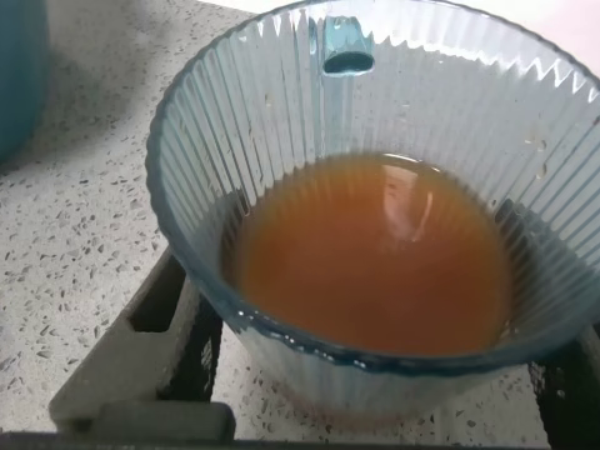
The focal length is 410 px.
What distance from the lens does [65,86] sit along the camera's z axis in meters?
0.254

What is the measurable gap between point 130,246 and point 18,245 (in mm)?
50

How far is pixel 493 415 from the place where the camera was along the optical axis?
136 mm

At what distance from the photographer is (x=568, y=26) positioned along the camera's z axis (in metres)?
0.223

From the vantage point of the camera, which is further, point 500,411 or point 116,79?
point 116,79

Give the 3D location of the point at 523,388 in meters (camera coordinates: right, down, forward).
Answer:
(0.082, 0.060, 0.141)

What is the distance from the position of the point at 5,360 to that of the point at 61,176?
9.2 centimetres

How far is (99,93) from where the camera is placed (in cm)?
24.9

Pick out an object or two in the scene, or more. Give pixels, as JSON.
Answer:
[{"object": "cup", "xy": [398, 125]}]

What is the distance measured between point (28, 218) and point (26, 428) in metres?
0.096

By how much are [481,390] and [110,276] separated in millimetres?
155

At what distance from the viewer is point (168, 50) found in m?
0.273

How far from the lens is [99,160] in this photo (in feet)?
0.711

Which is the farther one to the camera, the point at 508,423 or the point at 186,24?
the point at 186,24

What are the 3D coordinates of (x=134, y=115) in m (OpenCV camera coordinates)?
(-0.093, -0.061, 0.236)

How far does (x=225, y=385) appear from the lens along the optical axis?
148 millimetres

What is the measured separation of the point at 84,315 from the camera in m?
0.167

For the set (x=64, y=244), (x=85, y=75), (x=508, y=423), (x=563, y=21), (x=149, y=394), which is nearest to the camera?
(x=149, y=394)
